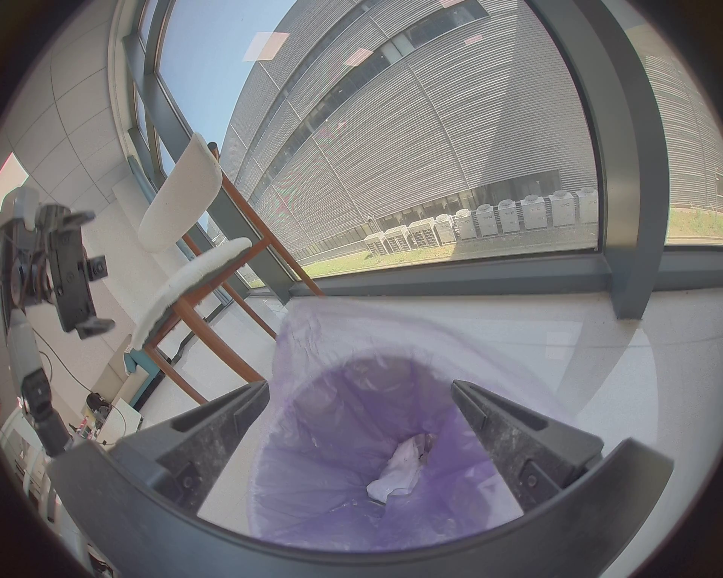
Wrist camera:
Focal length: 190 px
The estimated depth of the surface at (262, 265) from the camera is 1087 mm.
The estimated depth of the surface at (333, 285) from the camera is 866 mm.
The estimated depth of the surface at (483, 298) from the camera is 429 mm.
